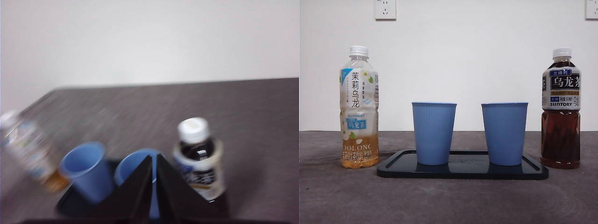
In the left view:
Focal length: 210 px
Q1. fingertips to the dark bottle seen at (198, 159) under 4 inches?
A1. no

